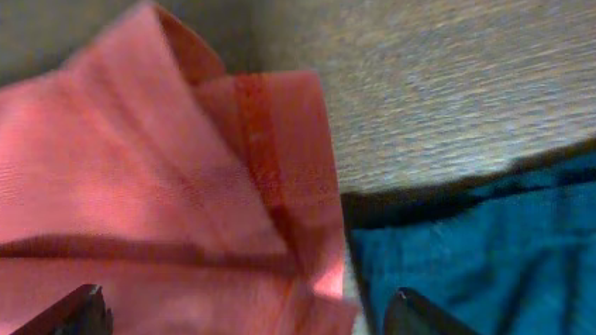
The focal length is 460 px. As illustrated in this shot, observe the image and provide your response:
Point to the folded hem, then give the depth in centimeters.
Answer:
(137, 214), 13.1 centimeters

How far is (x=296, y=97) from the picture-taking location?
12.6 centimetres

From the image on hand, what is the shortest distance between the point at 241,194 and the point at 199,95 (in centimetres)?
3.0

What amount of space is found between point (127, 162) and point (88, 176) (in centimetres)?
1.4

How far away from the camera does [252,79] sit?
0.127 meters

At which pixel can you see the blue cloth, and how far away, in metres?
[531, 258], 0.129 metres

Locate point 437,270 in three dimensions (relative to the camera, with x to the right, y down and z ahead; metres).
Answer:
(0.038, 0.028, 0.132)

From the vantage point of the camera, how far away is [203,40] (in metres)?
0.130

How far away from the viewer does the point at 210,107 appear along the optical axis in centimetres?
12.3

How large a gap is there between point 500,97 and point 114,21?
0.112m

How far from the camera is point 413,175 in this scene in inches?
5.24

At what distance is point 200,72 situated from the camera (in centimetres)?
12.5

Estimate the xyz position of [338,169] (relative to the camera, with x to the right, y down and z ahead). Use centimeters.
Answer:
(1.1, 0.0, 13.4)

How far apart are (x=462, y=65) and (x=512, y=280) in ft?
0.193

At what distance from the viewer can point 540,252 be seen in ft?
0.422

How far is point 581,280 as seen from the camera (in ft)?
0.421
